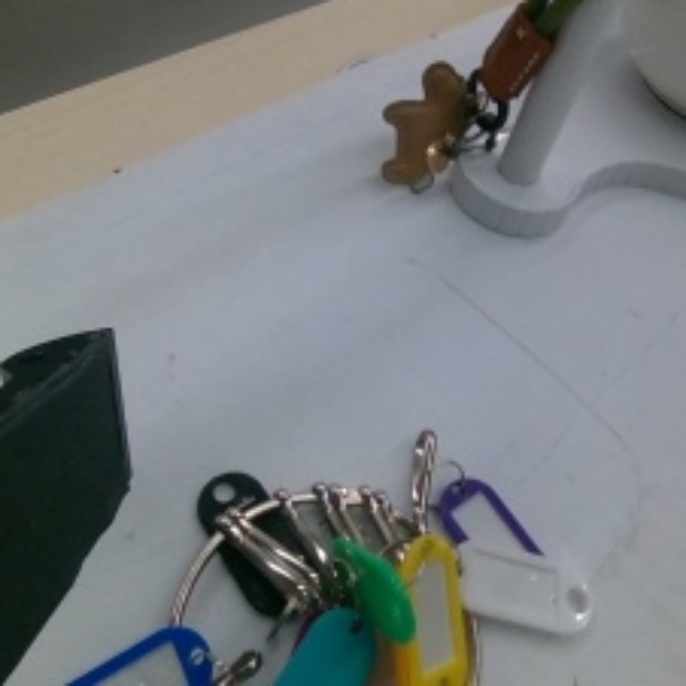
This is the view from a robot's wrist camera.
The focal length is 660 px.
[request] How wide does the hand have to open to take the red tag located at (x=517, y=53)? Use a full sentence.
[reply] The width across the red tag located at (x=517, y=53) works out to 0.8 inches.
[request] So how long's the red tag located at (x=517, y=53)? Use a full sentence.
[reply] Along its longest axis, the red tag located at (x=517, y=53) measures 1.2 inches.
[request] Give me the range from the camera to the red tag located at (x=517, y=53). Use a full sentence.
[reply] The red tag located at (x=517, y=53) lies at roughly 9.9 inches from the camera.
